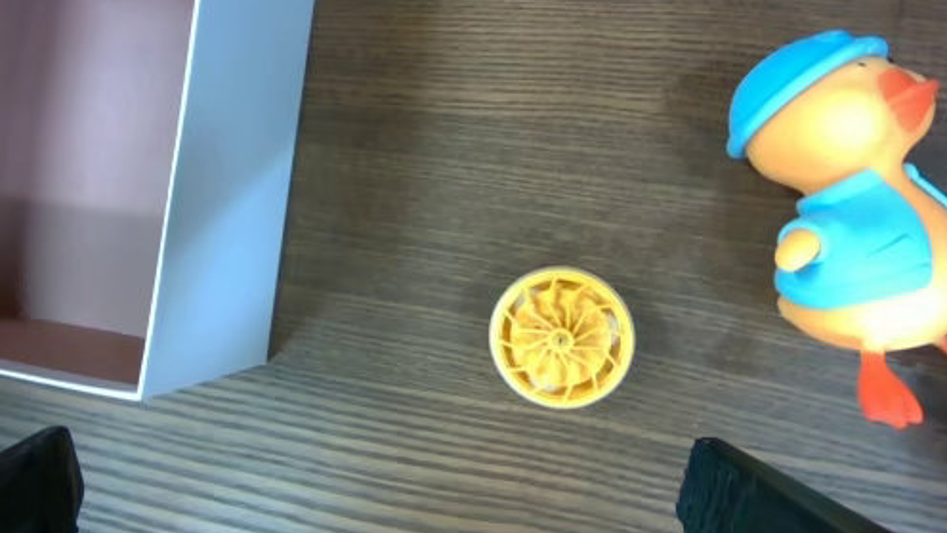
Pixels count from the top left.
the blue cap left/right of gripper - right
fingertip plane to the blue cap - 130 mm
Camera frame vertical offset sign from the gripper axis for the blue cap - up
